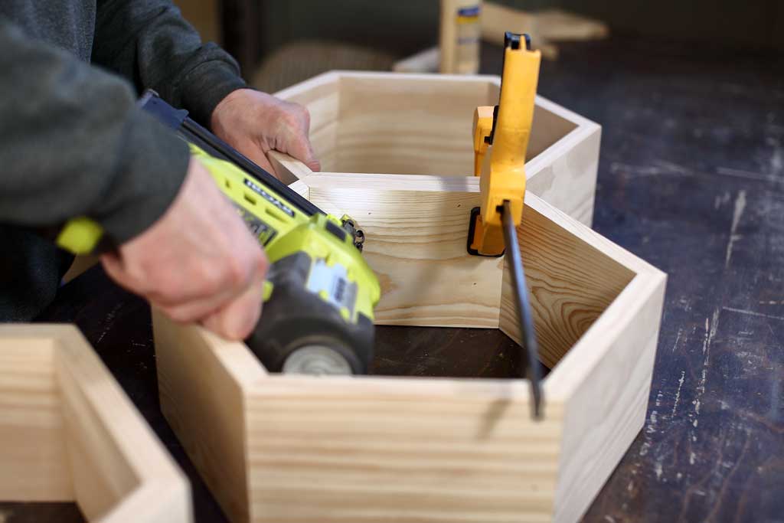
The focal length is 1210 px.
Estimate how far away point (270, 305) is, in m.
0.790
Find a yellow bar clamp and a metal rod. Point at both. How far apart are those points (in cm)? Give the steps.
Yellow bar clamp: pixel (504, 145), depth ≈ 86.9 cm
Metal rod: pixel (522, 309), depth ≈ 76.3 cm
Difference in the image plane ≈ 11.3 cm
Depth difference = 86.9 − 76.3 = 10.6 cm
Total distance = √(difference in the image plane² + depth difference²) = √(11.3² + 10.6²) = 15.5 cm
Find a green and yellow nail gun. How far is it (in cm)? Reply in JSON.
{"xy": [296, 258], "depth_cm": 81.5}
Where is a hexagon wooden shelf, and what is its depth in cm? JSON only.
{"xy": [439, 132], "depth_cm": 126.4}
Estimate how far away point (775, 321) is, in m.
1.018
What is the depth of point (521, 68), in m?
0.830
